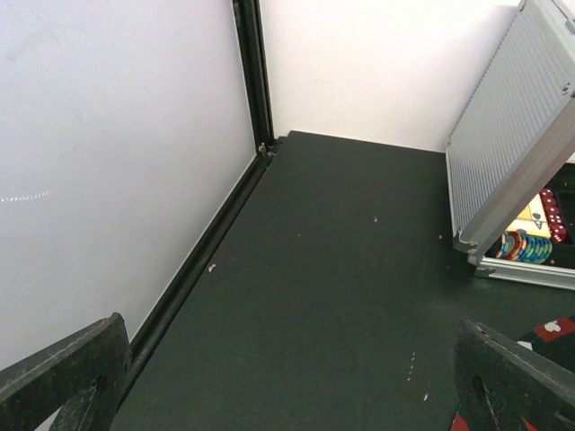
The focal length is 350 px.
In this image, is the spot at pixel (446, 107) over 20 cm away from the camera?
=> Yes.
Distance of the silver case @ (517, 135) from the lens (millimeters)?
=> About 314 mm.
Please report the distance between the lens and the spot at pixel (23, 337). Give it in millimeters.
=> About 299 mm.
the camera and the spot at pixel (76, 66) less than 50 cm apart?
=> Yes.
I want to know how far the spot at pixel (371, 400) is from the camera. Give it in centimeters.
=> About 32.7 cm.
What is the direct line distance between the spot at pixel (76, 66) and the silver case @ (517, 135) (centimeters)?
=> About 39.0 cm.
